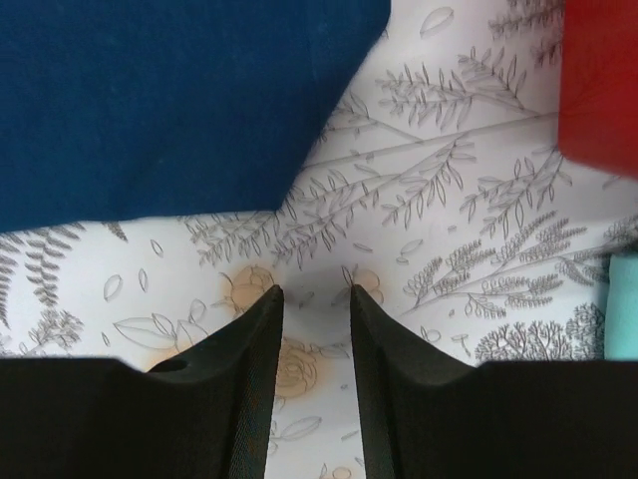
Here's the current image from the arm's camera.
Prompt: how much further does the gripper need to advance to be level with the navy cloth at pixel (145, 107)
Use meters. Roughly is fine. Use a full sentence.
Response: Looking down the gripper's axis, the fingertips are behind the navy cloth at pixel (145, 107) by 0.04 meters.

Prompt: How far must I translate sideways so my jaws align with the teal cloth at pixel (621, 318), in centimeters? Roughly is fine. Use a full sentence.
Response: With respect to the gripper tips, the lateral displacement of the teal cloth at pixel (621, 318) is 11 centimeters right.

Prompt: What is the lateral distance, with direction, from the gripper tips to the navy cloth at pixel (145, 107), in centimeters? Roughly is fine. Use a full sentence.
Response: The arm's lateral step to align the jaws with the navy cloth at pixel (145, 107) is 6 centimeters left.

